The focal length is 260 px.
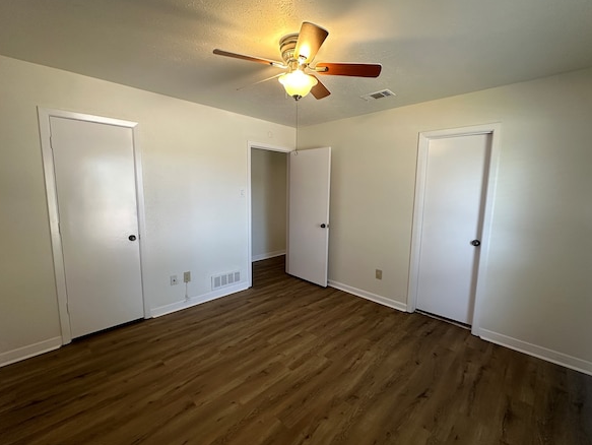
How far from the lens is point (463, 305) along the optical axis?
2.79 metres

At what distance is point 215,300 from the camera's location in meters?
3.43

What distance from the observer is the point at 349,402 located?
1.81 metres

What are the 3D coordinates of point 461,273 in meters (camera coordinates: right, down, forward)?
(1.79, 0.55, 2.78)

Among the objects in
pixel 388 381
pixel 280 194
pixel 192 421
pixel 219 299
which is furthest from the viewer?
pixel 280 194

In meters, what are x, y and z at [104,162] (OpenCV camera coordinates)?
(-1.82, -0.58, 2.52)

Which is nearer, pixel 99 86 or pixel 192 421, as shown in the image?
pixel 192 421

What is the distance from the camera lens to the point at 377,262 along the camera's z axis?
11.1 ft

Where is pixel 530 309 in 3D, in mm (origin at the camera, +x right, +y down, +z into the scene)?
(2125, 785, 2312)

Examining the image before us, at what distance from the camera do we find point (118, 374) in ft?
6.83

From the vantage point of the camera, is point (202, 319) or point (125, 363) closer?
point (125, 363)

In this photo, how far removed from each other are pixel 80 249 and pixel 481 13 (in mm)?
3485

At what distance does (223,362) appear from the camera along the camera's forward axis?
7.30 feet

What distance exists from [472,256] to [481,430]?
160 cm

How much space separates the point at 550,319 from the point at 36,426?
3.87m

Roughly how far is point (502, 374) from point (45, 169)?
413cm

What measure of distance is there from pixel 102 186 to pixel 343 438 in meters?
2.86

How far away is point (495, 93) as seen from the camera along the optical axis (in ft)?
7.80

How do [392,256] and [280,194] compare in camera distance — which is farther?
[280,194]

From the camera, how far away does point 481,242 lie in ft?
8.28

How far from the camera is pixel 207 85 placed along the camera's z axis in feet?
8.24

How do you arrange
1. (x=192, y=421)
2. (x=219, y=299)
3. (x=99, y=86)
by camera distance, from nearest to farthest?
(x=192, y=421) < (x=99, y=86) < (x=219, y=299)

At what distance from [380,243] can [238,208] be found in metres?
1.95
